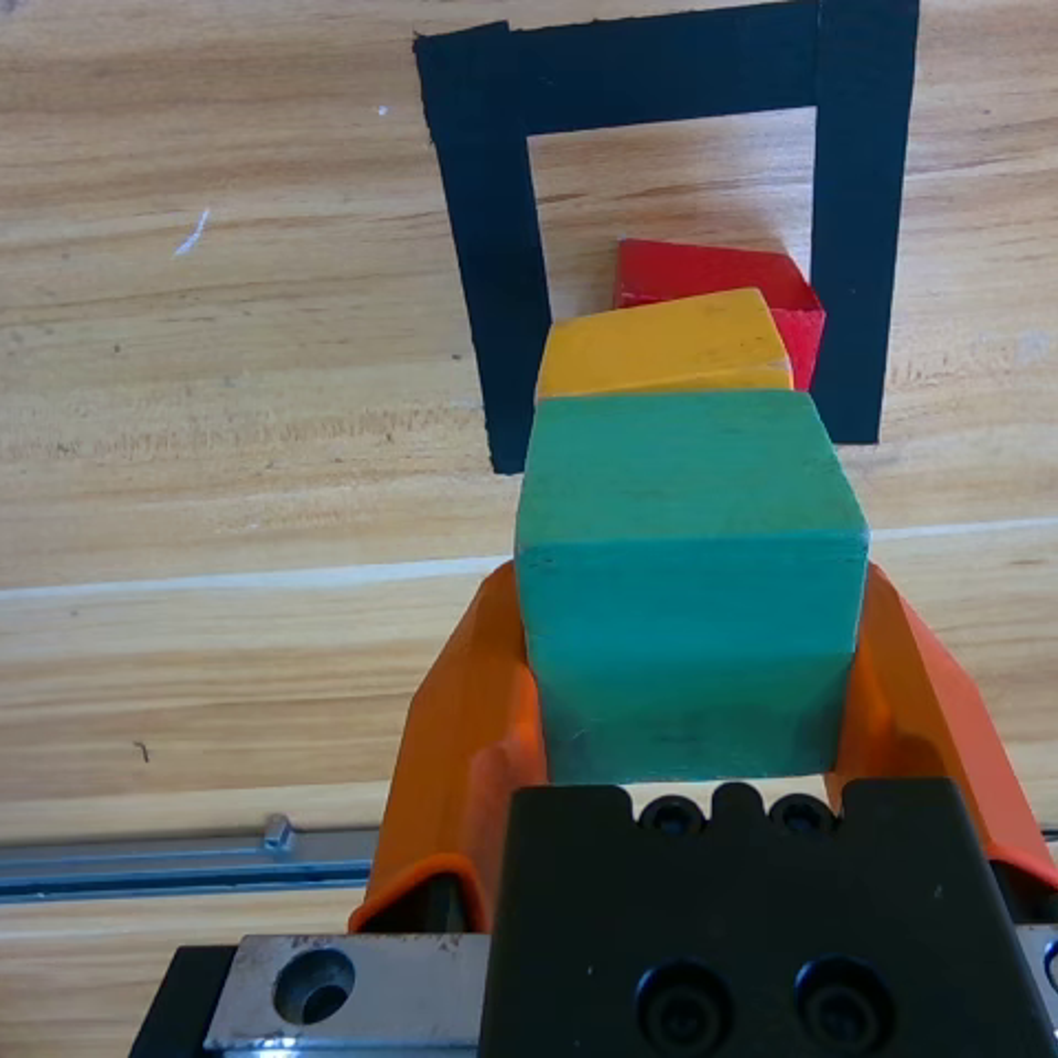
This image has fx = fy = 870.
[request] Can you estimate how wide the green cube actually is?
[reply] 41 mm.
